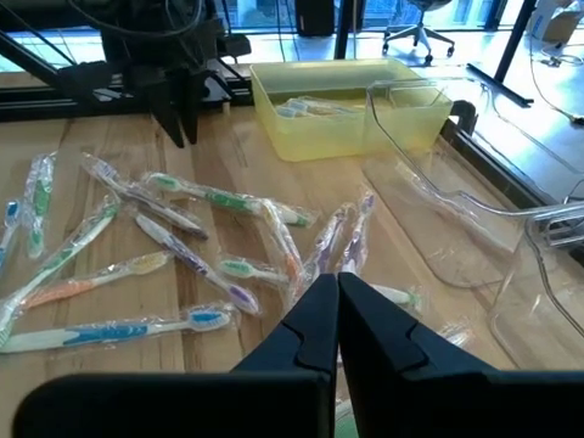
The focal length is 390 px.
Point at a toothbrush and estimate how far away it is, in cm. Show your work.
Pixel: (206, 320)
Edge pixels: (5, 344), (229, 317)
Span in pixels = sqrt((229 - 5)^2 + (344 - 317)^2) = 226 px
Actual span ≈ 16.5 cm
Depth = focal length * actual span / span in pixels = 390 * 16.5 / 226 = 28.5 cm
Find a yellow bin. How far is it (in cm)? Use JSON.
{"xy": [316, 138], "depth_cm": 49.9}
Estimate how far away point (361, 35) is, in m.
3.646
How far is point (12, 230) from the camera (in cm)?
37.6
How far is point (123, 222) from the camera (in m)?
0.405
